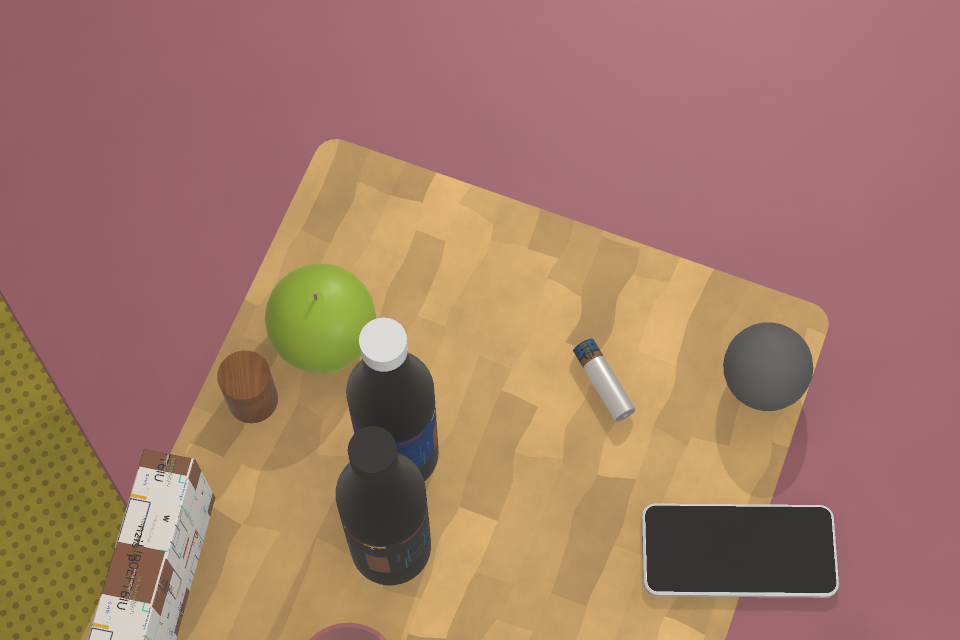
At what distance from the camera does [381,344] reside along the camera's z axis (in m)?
1.025

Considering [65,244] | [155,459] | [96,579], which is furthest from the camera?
[96,579]

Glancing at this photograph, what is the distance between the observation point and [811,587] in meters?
1.193

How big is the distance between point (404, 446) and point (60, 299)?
1.096ft

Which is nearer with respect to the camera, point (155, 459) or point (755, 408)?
point (155, 459)

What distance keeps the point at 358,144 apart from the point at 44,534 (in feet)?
3.389

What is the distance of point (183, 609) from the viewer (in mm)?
1189

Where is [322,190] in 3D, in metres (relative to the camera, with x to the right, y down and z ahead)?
(-0.127, -0.105, 1.324)

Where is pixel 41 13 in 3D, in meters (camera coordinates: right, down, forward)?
(-0.372, -0.260, 1.388)

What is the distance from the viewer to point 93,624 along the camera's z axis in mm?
1092

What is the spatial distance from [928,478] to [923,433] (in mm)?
36

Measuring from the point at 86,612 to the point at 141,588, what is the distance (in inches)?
42.13

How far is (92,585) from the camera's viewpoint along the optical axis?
6.983ft

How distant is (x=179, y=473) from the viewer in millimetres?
1132

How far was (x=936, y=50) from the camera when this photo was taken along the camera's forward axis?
4.514 ft

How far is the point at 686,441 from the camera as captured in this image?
1.244 m

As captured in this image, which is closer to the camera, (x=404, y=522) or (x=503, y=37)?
(x=404, y=522)
